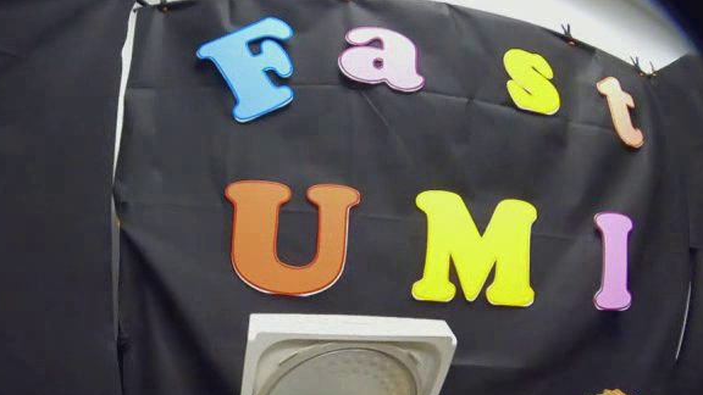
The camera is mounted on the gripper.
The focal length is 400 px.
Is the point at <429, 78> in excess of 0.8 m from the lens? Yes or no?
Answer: Yes
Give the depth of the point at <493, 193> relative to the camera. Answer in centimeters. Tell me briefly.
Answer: In camera coordinates, the point at <493, 193> has a depth of 95.7 cm.
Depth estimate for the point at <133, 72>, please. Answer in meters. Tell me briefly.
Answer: The point at <133, 72> sits 0.918 m from the camera.
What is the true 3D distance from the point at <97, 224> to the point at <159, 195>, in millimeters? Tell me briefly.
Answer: Measured in 3D, the distance from the point at <97, 224> to the point at <159, 195> is 179 mm.
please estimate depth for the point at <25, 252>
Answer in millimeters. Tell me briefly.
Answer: The estimated depth of the point at <25, 252> from the camera is 568 mm.
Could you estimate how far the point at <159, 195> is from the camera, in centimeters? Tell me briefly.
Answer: Along the camera's viewing axis, the point at <159, 195> is 88.4 cm out.
